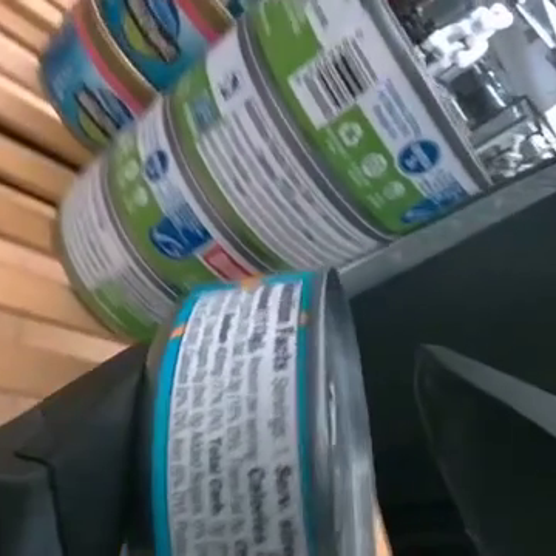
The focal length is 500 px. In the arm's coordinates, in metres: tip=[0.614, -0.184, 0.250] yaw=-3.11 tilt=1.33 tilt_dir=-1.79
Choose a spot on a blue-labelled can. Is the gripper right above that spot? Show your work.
Blue-labelled can: at (257, 417)
Spot straight below the gripper: (86, 485)
Offset right in the picture ~ -0.018 m, after correcting for the viewing angle (in raw pixels, the point is right of the landing spot)
Offset up in the picture ~ -0.023 m, after correcting for the viewing angle (in raw pixels, the point is above the landing spot)
Picture right, in the arm's axes = (cos(yaw), sin(yaw)) = (cos(-3.11), sin(-3.11)) = (-1.000, -0.032)
Picture up, in the arm's axes = (-sin(yaw), cos(yaw)) = (0.032, -1.000)
Move = offset right * picture right + offset up * picture up = -0.018 * (-1.000, -0.032) + (-0.023) * (0.032, -1.000) = (0.017, 0.024) m
Target = tip + move = (0.614, -0.184) + (0.017, 0.024) = (0.631, -0.160) m
Length of the move = sqrt(0.017**2 + 0.024**2) = 0.029 m
Lined up (within 0.02 m)? 0.029 >= 0.02, so no
